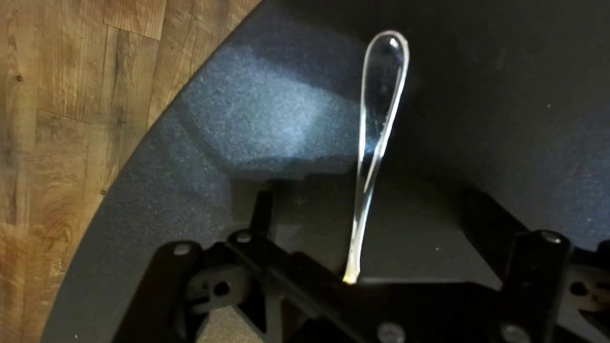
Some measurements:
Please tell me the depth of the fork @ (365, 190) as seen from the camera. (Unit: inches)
6.3 in.
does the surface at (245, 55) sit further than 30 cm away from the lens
No.
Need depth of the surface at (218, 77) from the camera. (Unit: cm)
15.3 cm.
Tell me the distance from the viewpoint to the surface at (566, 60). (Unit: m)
0.141 m.
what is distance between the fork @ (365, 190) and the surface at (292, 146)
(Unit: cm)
3.9 cm.
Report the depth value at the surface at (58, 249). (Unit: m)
1.116 m.
